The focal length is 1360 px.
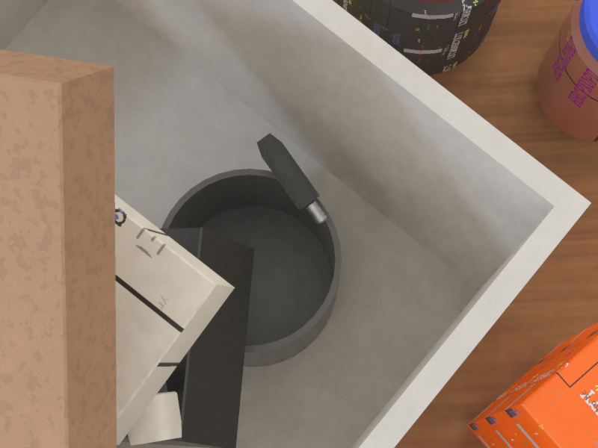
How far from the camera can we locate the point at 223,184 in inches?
25.97

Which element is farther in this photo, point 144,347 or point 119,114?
point 119,114

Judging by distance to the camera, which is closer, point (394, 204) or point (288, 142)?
point (394, 204)

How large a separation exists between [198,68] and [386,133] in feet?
0.616

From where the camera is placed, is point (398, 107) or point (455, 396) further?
point (455, 396)

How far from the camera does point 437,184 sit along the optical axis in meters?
0.592

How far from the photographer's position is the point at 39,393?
17.84 inches

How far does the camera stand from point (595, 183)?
0.728 m

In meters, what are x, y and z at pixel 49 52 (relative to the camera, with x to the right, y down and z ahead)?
(-0.135, -0.093, 0.739)

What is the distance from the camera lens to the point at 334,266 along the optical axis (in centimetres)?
64.8

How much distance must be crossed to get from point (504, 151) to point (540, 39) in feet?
0.840

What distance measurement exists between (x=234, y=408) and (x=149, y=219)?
0.521 feet

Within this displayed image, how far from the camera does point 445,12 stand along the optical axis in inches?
25.16

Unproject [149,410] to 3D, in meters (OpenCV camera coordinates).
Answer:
(-0.060, 0.074, 0.542)

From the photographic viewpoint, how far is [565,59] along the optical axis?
660mm

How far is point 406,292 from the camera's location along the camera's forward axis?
714 millimetres

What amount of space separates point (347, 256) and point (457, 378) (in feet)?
0.282
